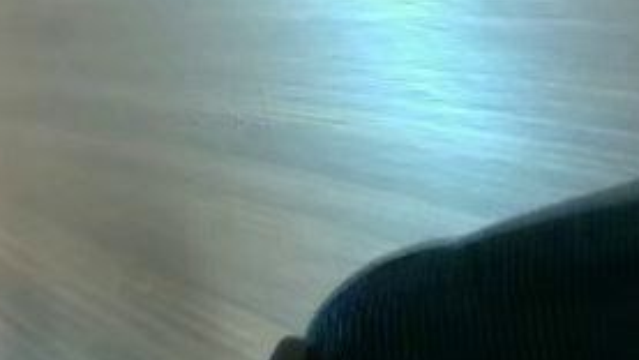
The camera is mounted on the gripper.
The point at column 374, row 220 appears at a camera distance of 20.5 centimeters.
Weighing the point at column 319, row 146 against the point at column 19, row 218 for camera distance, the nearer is the point at column 319, row 146.
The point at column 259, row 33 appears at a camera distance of 23.6 centimeters.
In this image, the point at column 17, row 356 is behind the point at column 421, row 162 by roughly 13.3 centimeters.
